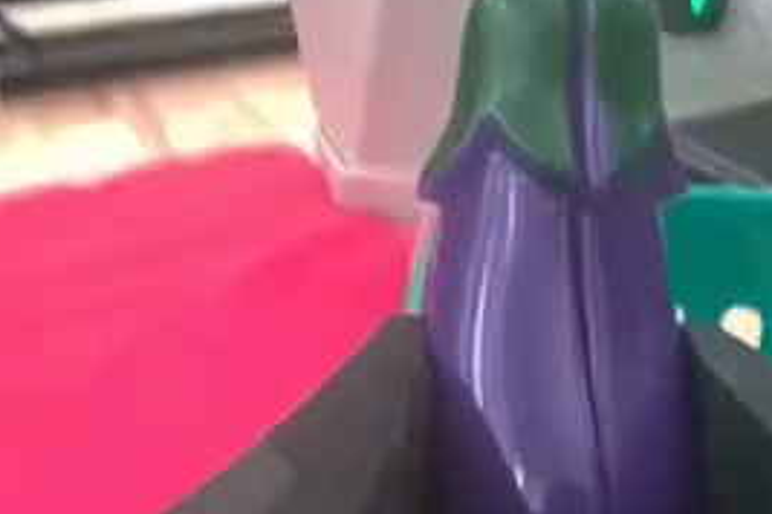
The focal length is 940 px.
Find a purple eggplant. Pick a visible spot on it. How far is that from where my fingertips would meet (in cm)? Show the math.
Where the fingertips would meet: pixel (550, 383), depth ≈ 10.9 cm
Purple eggplant: pixel (553, 313), depth ≈ 9.4 cm
Ahead = object depth - fingertip depth = 9.4 - 10.9 = -1.5 cm
Right of the fingertips ≈ -0.1 cm
Down from the fingertips ≈ -1.0 cm
Total distance = √(ahead² + right² + down²) = √((-1.5)² + (-0.1)² + (-1.0)²) = 1.8 cm
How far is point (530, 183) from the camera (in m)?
0.10
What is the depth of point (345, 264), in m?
0.42
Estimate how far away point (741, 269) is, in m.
0.32
